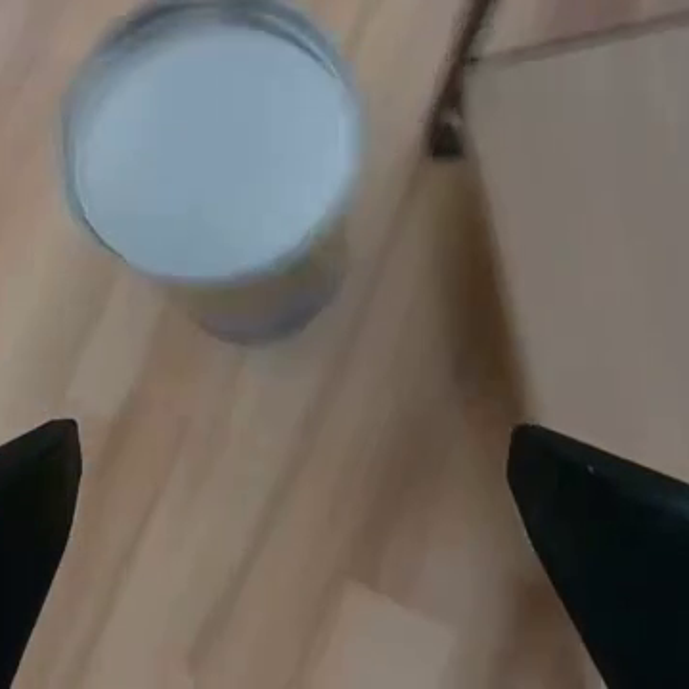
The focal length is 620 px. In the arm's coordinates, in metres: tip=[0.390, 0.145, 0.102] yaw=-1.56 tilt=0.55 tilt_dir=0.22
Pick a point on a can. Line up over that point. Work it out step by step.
Can: pixel (213, 121)
Where the gripper would land: (325, 463)
Offset right in the image ~ -0.019 m
Offset up in the image ~ 0.071 m
Image right, in the arm's axes = (cos(yaw), sin(yaw)) = (cos(-1.56), sin(-1.56)) = (0.011, -1.000)
Image up, in the arm's axes = (-sin(yaw), cos(yaw)) = (1.000, 0.011)
Move = offset right * image right + offset up * image up = -0.019 * (0.011, -1.000) + 0.071 * (1.000, 0.011) = (0.071, 0.020) m
New position = tip + move = (0.390, 0.145) + (0.071, 0.020) = (0.461, 0.165) m
Length of the move = sqrt(0.071**2 + 0.020**2) = 0.074 m
Already lined up (within 0.02 m)? 0.074 >= 0.02, so no
